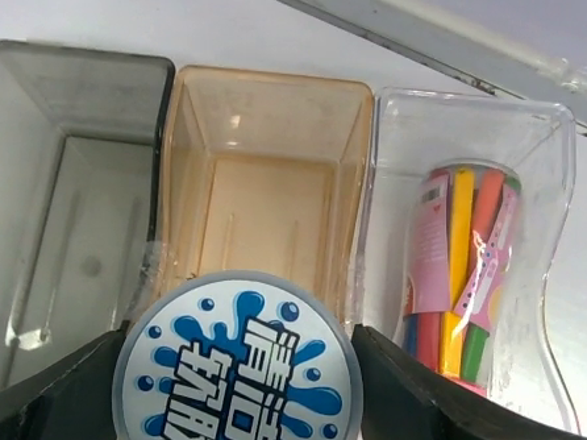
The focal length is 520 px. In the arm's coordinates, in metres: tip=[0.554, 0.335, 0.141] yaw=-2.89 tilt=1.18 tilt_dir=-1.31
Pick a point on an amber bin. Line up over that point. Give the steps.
Amber bin: pixel (265, 150)
Where the gripper would land: (239, 339)
Gap right in the picture ≈ 0.009 m
Gap up in the picture ≈ 0.113 m
Picture right, in the arm's axes = (cos(yaw), sin(yaw)) = (cos(-2.89), sin(-2.89)) = (-0.969, -0.249)
Picture up, in the arm's axes = (-sin(yaw), cos(yaw)) = (0.249, -0.969)
Move = gap right × picture right + gap up × picture up = 0.009 × (-0.969, -0.249) + 0.113 × (0.249, -0.969) = (0.019, -0.112) m
Target = tip + move = (0.554, 0.335) + (0.019, -0.112) = (0.573, 0.223) m
Length of the move = √(0.019² + (-0.112)²) = 0.114 m
Lined up to begin with (within 0.02 m)? 0.114 ≥ 0.02, so no
